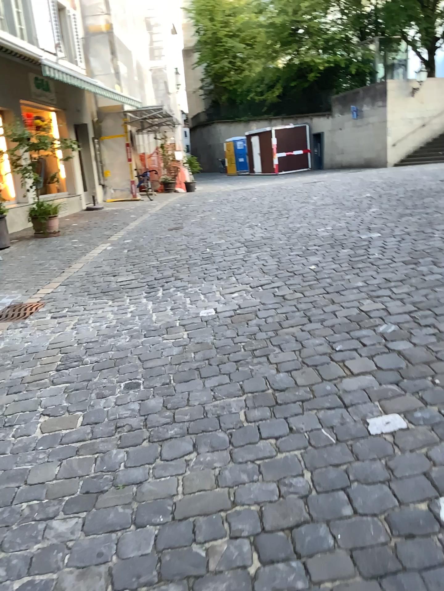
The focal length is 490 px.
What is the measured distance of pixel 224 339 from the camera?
3.23 metres

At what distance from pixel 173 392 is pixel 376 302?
1.64 m

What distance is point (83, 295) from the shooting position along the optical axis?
4820mm

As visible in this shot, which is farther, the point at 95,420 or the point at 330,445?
the point at 95,420

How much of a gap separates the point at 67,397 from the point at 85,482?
0.83m

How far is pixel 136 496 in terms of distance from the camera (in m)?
1.91

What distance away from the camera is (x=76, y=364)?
3188mm

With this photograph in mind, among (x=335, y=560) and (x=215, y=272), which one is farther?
(x=215, y=272)

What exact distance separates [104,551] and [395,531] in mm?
965

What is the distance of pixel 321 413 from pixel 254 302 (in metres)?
1.69

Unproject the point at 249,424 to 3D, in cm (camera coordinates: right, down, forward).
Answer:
(13, 63, 226)

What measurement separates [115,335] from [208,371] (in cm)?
107

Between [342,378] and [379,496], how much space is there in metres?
0.85

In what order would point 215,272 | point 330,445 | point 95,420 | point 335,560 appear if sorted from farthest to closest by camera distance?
point 215,272 > point 95,420 > point 330,445 > point 335,560

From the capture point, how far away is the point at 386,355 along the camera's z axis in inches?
106

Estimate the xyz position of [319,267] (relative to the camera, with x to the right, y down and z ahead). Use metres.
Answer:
(0.90, -0.19, 4.50)

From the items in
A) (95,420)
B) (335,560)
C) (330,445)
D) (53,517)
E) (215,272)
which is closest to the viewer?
(335,560)

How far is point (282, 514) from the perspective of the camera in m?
1.70

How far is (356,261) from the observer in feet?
14.8

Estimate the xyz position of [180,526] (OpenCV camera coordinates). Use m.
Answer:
(-0.14, 0.83, 1.72)

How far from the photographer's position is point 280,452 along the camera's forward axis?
2033mm

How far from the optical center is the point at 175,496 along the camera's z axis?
187 cm
